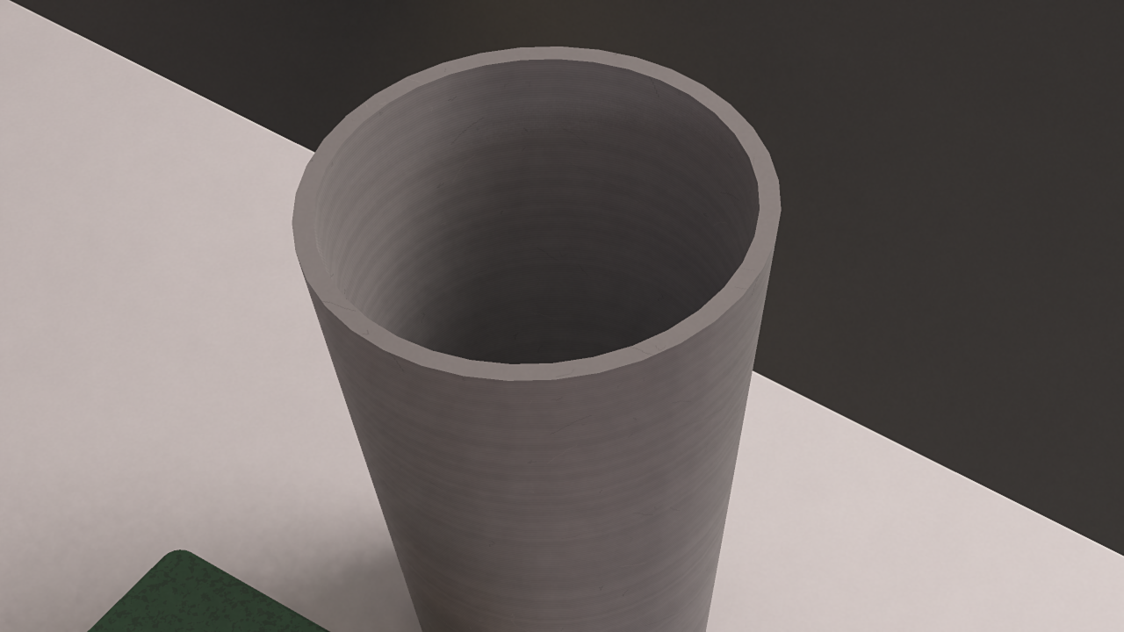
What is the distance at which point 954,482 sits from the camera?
0.42 meters

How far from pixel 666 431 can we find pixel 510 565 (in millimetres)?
36

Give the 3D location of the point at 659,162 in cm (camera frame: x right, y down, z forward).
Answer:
(1.5, -2.3, 36.3)

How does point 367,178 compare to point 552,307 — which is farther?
point 552,307

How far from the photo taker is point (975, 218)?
135.0 cm

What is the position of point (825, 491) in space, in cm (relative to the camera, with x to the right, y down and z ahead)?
(4.7, 3.1, 42.1)

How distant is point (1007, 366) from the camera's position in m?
1.27

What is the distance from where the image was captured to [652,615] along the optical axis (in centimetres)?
36.8

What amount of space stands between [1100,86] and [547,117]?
1113 millimetres

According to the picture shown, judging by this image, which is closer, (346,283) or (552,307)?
(346,283)

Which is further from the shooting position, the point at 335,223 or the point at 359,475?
the point at 359,475

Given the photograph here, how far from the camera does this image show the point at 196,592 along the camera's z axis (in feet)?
1.22

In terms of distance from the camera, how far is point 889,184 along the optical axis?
137.2 centimetres

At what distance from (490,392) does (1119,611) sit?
0.457 feet

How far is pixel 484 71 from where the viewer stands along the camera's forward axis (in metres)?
0.36

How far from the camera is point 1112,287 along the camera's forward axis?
1.31 m

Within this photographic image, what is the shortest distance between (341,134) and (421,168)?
1.9 centimetres
